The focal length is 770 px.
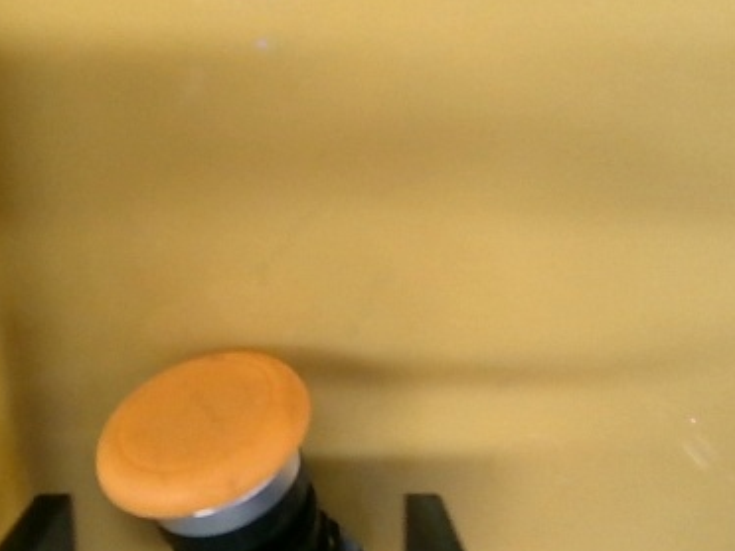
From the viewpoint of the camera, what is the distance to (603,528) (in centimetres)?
17.8

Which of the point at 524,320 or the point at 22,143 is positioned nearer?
the point at 22,143

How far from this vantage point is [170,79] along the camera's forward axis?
0.126 m

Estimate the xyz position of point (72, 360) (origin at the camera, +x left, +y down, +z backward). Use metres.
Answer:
(0.058, 0.017, -0.146)

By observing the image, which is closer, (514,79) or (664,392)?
(514,79)

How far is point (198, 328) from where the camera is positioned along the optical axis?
0.147 meters

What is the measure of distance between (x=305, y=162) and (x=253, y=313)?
0.103 ft

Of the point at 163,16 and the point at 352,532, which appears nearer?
the point at 163,16

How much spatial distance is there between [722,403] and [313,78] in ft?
0.352

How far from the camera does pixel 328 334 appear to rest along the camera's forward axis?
5.93 inches

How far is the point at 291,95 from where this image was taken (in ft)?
0.427

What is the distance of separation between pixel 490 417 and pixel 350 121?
6.9cm

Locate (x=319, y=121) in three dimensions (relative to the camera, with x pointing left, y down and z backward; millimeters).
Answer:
(9, -27, -133)

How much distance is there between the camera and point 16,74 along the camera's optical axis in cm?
12.2

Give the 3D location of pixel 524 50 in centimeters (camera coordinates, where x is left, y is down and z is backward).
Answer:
(-2.6, -3.8, -13.2)

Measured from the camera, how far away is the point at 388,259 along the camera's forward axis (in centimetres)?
14.5

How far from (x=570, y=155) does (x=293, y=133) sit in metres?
0.049

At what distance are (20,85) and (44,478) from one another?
0.083 meters

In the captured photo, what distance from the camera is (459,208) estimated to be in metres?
0.142

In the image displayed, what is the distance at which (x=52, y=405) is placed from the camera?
0.149 m

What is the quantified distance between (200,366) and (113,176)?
38 mm
